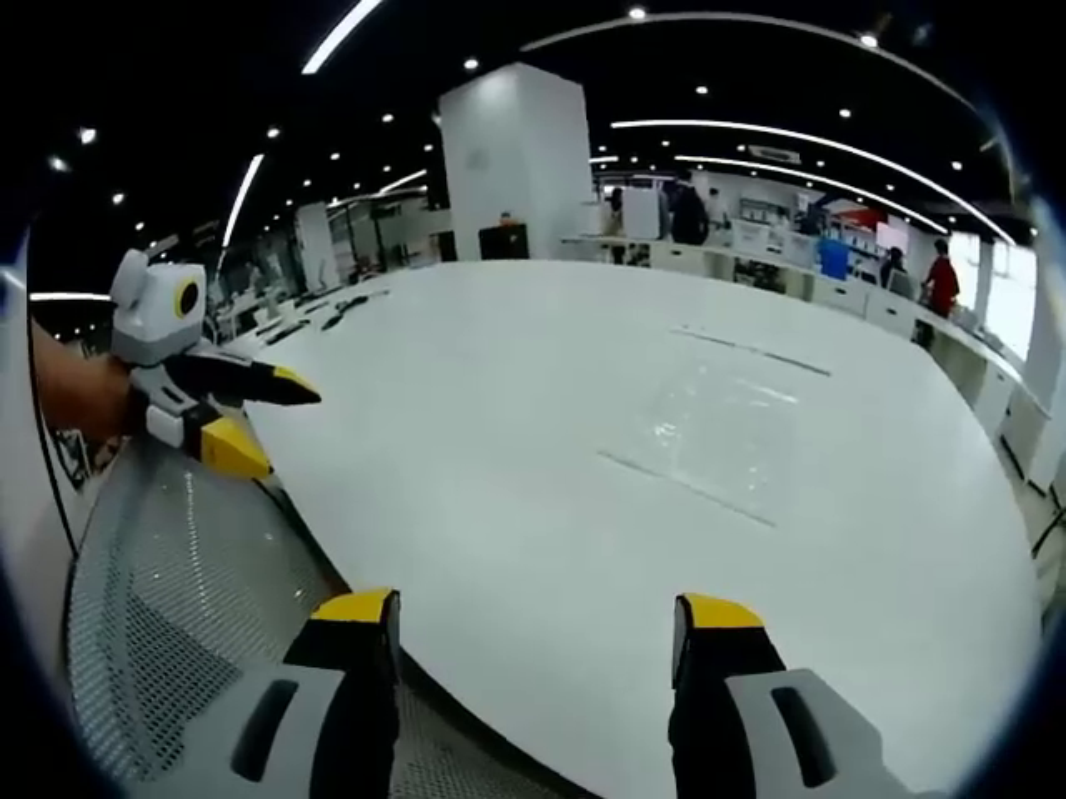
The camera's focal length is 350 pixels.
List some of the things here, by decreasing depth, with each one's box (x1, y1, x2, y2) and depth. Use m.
1. white cabinet: [651, 243, 711, 278], 2.148 m
2. clear plastic bag: [601, 360, 800, 528], 0.312 m

